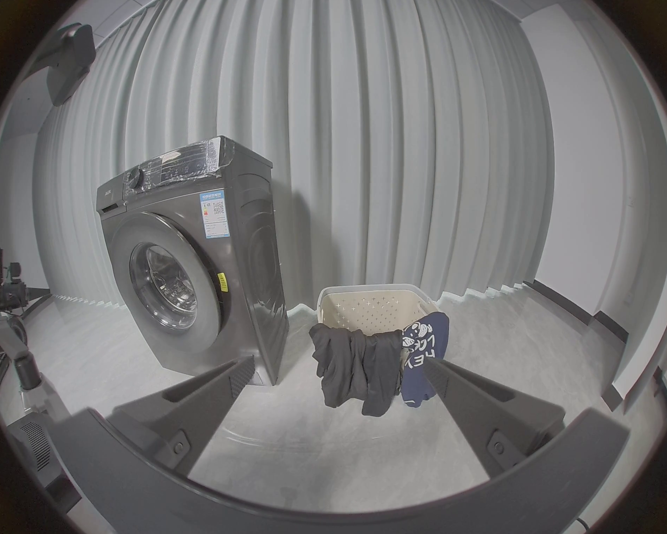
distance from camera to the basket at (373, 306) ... 71.2 cm.
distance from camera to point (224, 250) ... 40.7 cm.
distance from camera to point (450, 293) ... 119.9 cm.
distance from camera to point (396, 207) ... 92.5 cm.
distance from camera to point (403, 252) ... 104.6 cm.
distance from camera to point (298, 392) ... 61.0 cm.
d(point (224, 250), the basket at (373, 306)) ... 56.0 cm.
